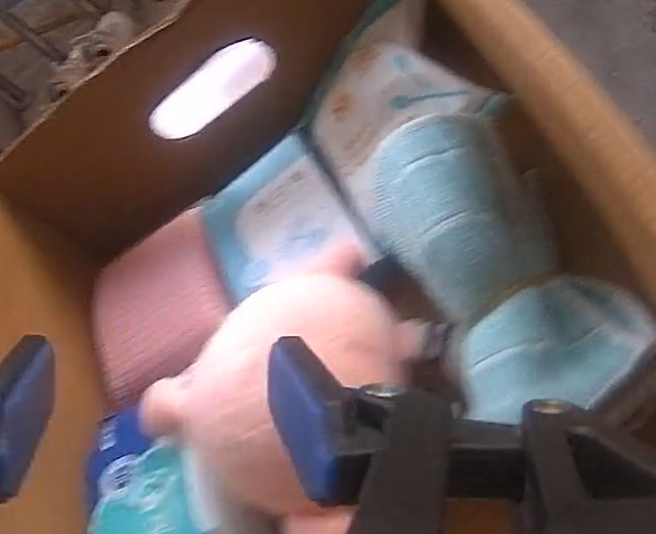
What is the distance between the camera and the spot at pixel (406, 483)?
78 millimeters

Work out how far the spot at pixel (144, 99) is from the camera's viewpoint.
410 millimeters

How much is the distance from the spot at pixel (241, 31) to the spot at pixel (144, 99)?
67 millimeters

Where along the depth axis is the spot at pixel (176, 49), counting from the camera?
394 millimeters

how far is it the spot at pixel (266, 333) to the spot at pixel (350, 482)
203 millimeters

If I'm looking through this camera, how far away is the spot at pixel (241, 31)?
395 millimeters

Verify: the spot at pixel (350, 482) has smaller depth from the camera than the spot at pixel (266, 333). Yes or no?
Yes

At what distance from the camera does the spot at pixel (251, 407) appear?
282 millimeters

